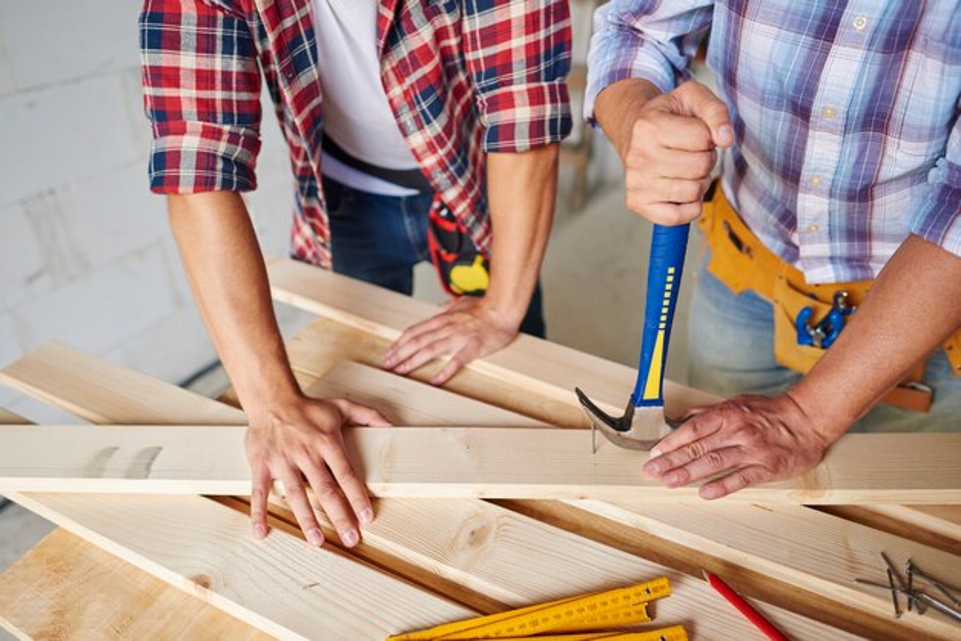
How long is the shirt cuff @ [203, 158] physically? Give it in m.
0.13 meters
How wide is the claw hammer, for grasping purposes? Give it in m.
0.11 meters
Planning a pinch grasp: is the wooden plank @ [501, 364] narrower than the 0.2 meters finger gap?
yes
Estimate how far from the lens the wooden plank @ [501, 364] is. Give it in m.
1.46 meters
